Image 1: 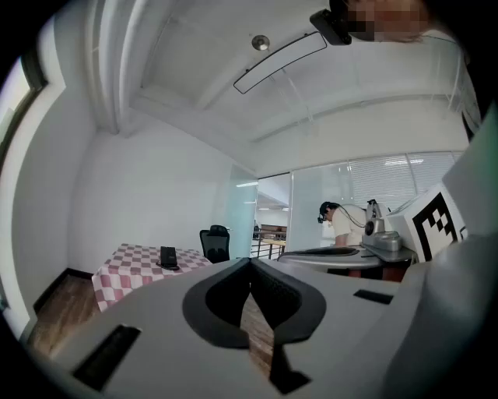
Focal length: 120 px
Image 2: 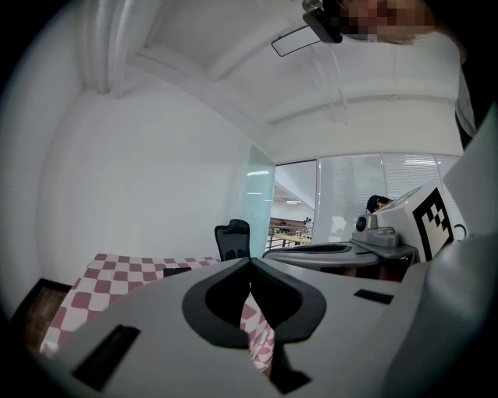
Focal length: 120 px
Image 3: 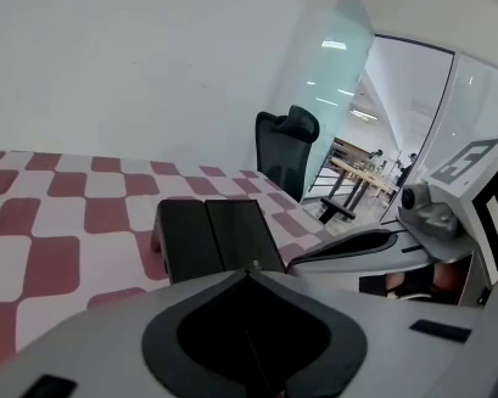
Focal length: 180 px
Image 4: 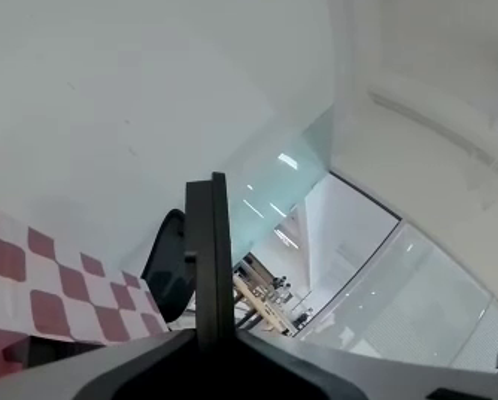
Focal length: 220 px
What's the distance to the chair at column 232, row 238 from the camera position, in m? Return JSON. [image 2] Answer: {"answer_m": 1.3}
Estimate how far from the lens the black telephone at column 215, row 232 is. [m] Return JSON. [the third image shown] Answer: {"answer_m": 0.2}
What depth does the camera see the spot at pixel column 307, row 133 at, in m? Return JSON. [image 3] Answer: {"answer_m": 1.1}
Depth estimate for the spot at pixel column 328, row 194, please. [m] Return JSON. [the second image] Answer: {"answer_m": 1.8}
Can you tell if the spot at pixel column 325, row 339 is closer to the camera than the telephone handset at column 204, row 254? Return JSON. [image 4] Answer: {"answer": false}
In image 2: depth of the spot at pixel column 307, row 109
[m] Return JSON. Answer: {"answer_m": 2.0}
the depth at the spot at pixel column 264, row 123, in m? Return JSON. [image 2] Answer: {"answer_m": 2.6}
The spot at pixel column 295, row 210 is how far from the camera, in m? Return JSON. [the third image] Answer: {"answer_m": 0.5}
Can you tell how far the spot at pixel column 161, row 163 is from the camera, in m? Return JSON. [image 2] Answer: {"answer_m": 1.0}
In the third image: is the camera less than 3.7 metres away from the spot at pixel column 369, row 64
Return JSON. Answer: {"answer": true}
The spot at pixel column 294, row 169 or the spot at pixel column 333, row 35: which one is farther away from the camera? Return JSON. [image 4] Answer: {"answer": "spot at pixel column 294, row 169"}
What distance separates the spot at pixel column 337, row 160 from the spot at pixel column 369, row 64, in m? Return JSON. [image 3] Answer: {"answer_m": 1.5}
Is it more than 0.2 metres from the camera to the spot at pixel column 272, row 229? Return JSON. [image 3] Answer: {"answer": true}
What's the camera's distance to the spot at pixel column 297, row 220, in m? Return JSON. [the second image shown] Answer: {"answer_m": 3.2}
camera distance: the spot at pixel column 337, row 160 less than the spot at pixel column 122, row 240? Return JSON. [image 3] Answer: {"answer": false}
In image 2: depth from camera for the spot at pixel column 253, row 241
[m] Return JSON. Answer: {"answer_m": 2.1}
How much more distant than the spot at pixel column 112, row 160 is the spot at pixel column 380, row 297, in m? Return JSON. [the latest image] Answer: {"answer_m": 0.8}
